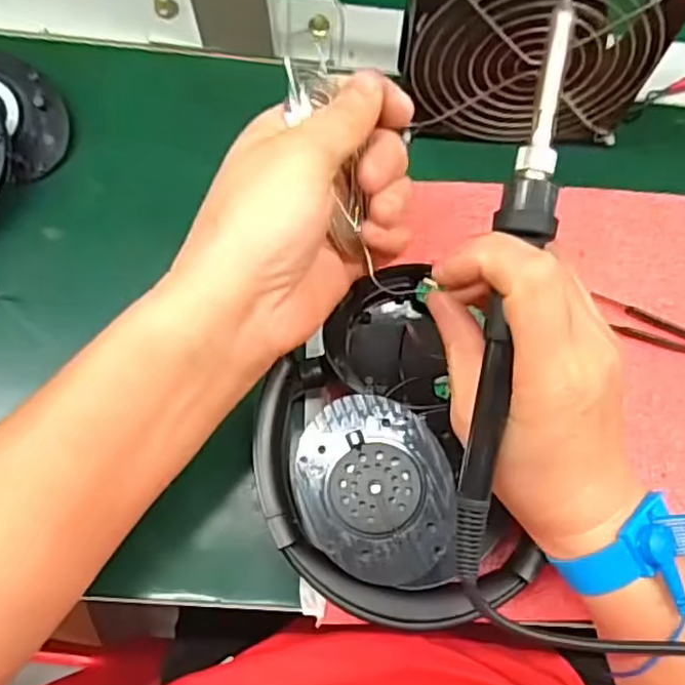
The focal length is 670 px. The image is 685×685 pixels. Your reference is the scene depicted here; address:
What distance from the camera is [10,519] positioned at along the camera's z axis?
25.1 centimetres

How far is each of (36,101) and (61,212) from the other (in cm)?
5.8

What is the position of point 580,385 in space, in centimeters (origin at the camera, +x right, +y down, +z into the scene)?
(8.5, 1.7, 23.6)

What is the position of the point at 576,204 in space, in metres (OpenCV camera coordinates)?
(0.129, -0.071, 0.380)

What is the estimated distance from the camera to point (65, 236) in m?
0.381

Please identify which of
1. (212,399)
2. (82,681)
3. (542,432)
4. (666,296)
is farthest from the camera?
(82,681)

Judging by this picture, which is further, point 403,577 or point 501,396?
point 403,577

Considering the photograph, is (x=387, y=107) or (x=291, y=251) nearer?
(x=291, y=251)

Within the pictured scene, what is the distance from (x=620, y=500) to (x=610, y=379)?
0.057 m

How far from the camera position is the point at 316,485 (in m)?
0.306

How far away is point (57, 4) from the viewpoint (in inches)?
16.53

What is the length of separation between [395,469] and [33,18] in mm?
322

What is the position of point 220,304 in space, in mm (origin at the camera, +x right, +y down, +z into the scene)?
(-43, -11, 251)

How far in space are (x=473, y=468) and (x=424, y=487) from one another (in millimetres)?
52

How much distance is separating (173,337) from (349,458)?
10.0 cm

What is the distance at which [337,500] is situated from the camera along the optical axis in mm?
300

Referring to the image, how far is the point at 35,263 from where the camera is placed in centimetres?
37.5

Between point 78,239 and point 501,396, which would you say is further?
point 78,239

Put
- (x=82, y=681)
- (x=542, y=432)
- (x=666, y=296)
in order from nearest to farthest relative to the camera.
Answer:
(x=542, y=432) → (x=666, y=296) → (x=82, y=681)

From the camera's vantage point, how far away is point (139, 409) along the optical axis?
25.4cm

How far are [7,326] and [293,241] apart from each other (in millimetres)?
189

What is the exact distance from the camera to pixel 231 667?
1.196 feet

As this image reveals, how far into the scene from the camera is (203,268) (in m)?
0.252
